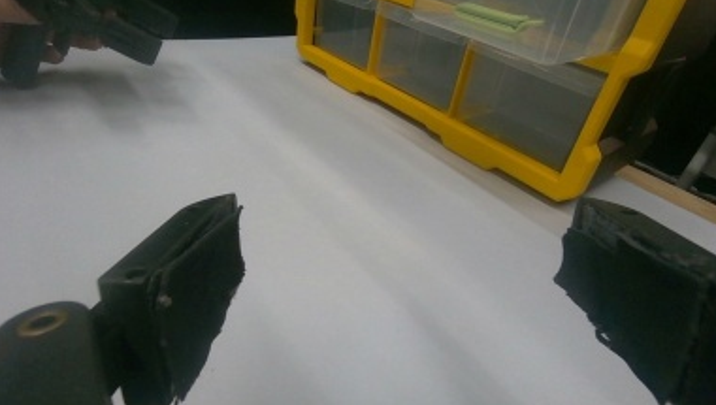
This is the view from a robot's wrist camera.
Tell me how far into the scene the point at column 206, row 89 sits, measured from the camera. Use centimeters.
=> That's 42.9 centimeters.
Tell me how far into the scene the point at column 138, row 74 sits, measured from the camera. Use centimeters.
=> That's 43.8 centimeters.
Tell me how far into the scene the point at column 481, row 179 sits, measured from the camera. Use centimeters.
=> That's 35.2 centimeters.
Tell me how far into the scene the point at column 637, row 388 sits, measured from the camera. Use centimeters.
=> That's 20.0 centimeters.
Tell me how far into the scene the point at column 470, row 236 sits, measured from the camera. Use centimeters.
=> That's 28.4 centimeters.
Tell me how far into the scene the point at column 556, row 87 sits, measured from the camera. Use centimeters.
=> That's 30.7 centimeters.
